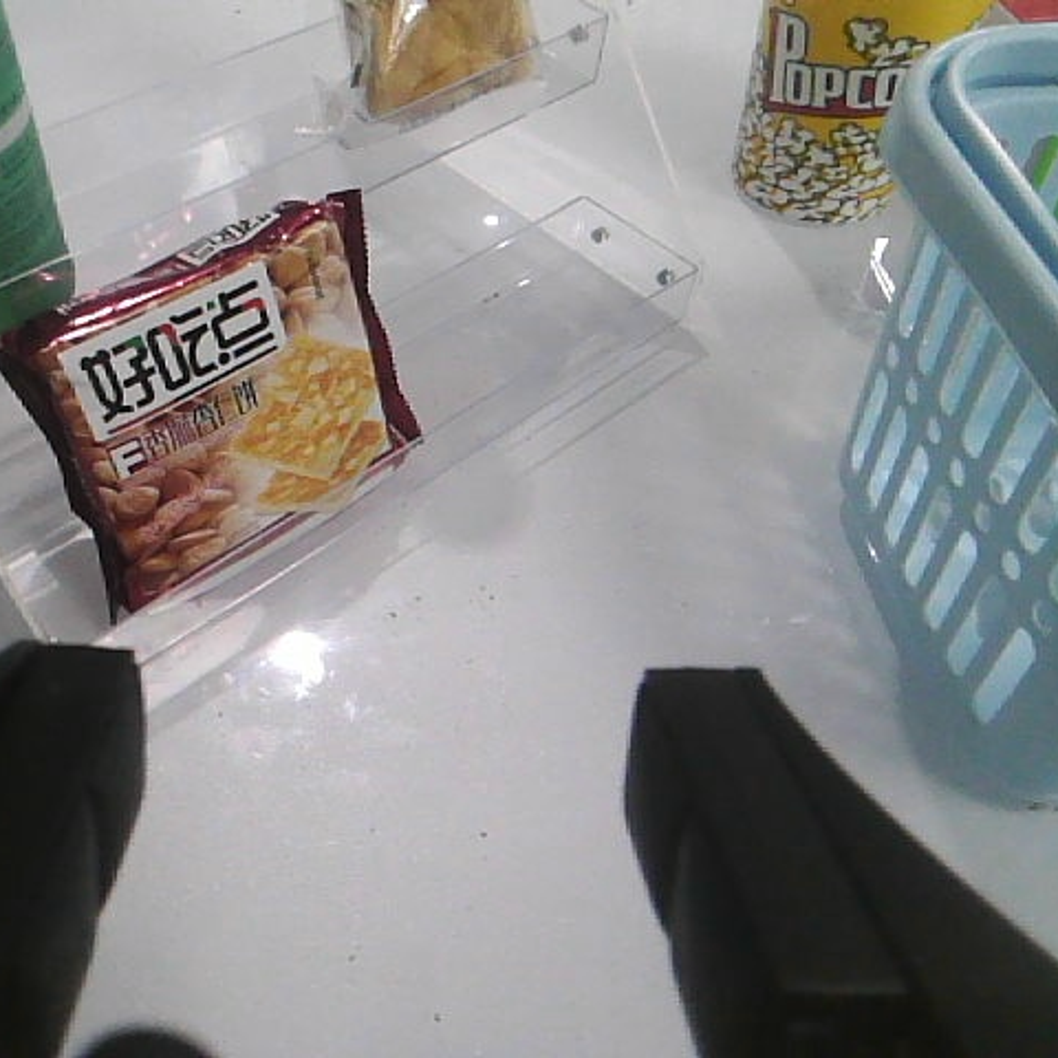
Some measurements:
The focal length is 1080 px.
If your eyes travel down the frame, which of the maroon cracker packet at <214, 397> or the popcorn cup is the final one they meet?
the maroon cracker packet
In a left-right mirrored copy of this photo, which side shows the maroon cracker packet at <214, 397>, right or left?
right
If image x increased to the left instead, would the x of the maroon cracker packet at <214, 397> minus the x of the popcorn cup be positive or negative?
positive
